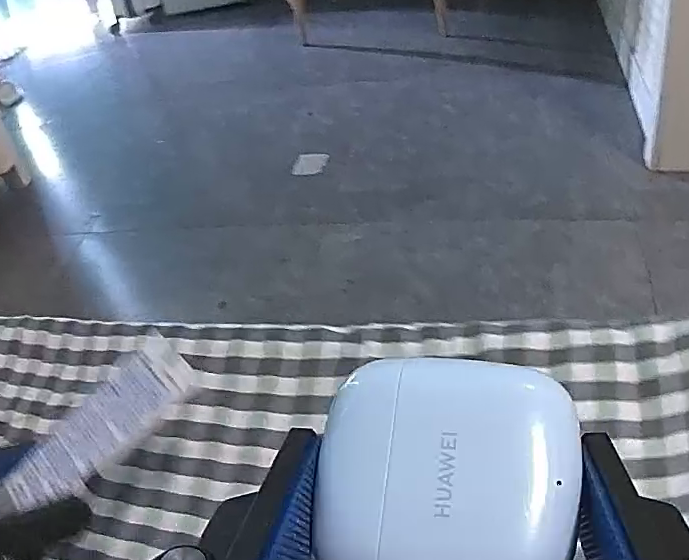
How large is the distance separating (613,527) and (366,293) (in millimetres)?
973

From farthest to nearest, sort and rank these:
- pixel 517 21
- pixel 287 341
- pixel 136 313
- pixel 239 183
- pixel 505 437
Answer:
1. pixel 517 21
2. pixel 239 183
3. pixel 136 313
4. pixel 287 341
5. pixel 505 437

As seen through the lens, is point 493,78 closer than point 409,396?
No

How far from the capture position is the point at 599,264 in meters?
0.991

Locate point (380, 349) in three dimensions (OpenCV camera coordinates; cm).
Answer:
(1.7, 3.3, 29.3)

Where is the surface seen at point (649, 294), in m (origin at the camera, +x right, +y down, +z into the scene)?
(0.497, 0.024, 0.924)

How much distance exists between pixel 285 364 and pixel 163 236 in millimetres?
1070

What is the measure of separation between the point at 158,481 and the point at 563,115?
1314 millimetres

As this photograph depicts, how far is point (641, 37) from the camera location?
4.018 feet

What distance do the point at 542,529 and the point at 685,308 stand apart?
94.7 centimetres

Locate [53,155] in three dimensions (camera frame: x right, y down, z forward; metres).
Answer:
(-0.915, -0.378, 1.742)

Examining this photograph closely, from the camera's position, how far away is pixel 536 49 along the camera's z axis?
63.32 inches

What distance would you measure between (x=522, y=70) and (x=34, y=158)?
1493 millimetres

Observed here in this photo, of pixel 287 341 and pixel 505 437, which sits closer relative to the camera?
pixel 505 437

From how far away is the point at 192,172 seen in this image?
146.2cm

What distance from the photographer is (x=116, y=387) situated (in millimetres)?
202

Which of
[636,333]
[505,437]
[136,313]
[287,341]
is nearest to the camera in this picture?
[505,437]

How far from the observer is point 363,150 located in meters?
1.371

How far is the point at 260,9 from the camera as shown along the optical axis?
2.229 m

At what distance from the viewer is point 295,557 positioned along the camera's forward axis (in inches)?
3.73

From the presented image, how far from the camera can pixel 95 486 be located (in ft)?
0.906

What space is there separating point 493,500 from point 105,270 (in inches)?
50.93

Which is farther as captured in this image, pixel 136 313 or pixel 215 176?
pixel 215 176
